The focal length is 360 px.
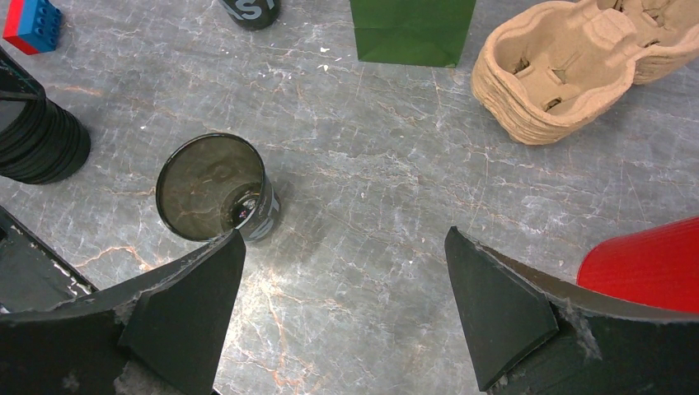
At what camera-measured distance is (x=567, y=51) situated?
31.3cm

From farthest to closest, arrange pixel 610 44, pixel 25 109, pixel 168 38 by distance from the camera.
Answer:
1. pixel 168 38
2. pixel 25 109
3. pixel 610 44

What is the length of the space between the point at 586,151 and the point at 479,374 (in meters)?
0.316

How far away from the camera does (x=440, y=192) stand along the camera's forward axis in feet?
1.139

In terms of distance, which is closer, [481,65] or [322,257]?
[481,65]

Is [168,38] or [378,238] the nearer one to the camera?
[378,238]

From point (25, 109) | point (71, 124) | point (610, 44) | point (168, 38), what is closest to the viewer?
point (610, 44)

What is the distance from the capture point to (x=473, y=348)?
4.67 inches

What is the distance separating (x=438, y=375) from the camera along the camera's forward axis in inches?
11.86

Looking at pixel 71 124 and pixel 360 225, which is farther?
pixel 71 124

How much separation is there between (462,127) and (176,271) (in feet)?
1.071

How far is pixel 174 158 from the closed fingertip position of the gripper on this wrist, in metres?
0.193

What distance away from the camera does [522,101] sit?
10.90 inches

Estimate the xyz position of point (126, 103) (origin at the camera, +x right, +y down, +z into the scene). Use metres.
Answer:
(-0.264, -0.114, 0.421)

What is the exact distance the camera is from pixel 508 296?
0.093 m

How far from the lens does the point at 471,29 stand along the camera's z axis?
0.398 metres

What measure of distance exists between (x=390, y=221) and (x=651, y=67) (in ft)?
0.833

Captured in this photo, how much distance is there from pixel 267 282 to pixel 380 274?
4.25 inches

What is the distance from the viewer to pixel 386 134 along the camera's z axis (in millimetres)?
372

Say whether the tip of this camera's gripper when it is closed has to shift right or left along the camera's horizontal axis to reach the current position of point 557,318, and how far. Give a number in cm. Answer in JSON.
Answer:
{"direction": "right", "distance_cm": 4.4}

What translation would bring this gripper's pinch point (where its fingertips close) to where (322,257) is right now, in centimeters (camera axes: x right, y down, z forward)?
(-2.2, 4.0, 19.2)

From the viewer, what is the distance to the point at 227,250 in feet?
0.424

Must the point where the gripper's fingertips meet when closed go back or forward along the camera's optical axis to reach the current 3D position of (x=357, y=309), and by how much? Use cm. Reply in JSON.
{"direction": "forward", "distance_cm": 17.5}

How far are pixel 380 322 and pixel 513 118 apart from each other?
0.689 ft

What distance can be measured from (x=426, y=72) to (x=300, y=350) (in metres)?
0.311

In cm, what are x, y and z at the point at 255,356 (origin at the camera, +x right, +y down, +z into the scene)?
(-8.3, 14.4, 32.2)

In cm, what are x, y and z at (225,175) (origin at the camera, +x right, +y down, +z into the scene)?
(-11.1, -2.1, 32.2)
